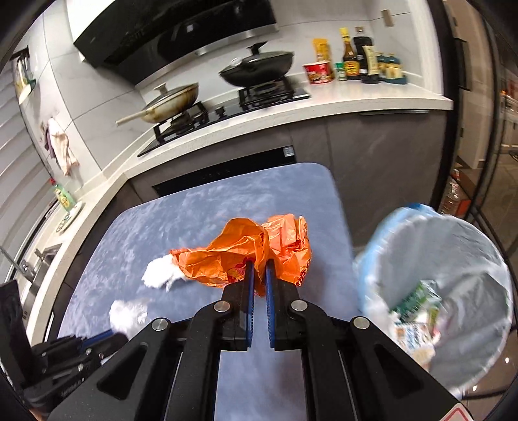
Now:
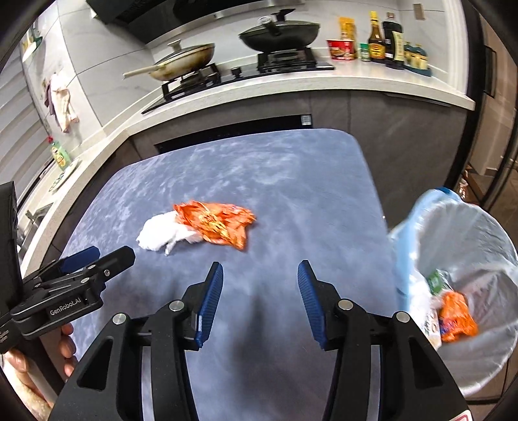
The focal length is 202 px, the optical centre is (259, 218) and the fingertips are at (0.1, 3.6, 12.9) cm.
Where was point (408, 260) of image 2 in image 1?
[365, 283]
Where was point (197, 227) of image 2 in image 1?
[189, 270]
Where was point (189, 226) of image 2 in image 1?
[182, 268]
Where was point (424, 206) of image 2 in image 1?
[388, 229]
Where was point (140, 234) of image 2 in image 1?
[145, 274]
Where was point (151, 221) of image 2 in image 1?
[153, 263]
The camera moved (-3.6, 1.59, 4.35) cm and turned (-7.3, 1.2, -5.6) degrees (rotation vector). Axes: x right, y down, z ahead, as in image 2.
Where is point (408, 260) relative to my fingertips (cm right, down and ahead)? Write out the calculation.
Match in image 1: (365, 283)
Lens distortion: too large to triangulate
Depth: about 14.5 cm
Right of the camera: about 13.7 cm
Down from the camera: about 3.9 cm
From the fingertips = (right, down, depth) - fingertips = (13.7, 3.9, 14.5) - (0.1, 3.6, 12.9) = (13.6, 0.3, 1.6) cm
Would the fingertips close on that exact spot? no
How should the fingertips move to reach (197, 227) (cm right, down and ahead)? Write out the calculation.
Match in image 1: (189, 270)
Lens distortion: too large to triangulate
Depth: about 21.4 cm
Right of the camera: about -6.8 cm
Down from the camera: about 1.0 cm
From the fingertips = (right, down, depth) - fingertips = (-6.8, 1.0, 21.4) - (0.1, 3.6, 12.9) = (-6.9, -2.6, 8.5) cm
Would the fingertips close on that exact spot? no
